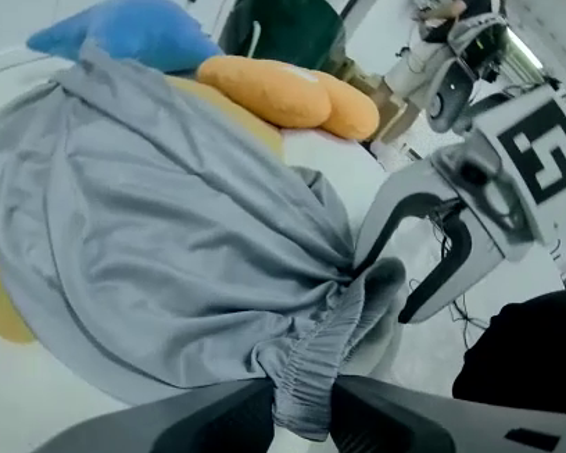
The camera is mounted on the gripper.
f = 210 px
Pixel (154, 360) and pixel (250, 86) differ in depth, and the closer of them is pixel (154, 360).
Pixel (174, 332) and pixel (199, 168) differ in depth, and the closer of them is pixel (174, 332).
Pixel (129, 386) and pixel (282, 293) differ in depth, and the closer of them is pixel (129, 386).
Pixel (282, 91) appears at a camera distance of 25 cm.
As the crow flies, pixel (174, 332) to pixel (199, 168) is 11 cm.
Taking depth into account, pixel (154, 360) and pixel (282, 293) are 8 cm apart.
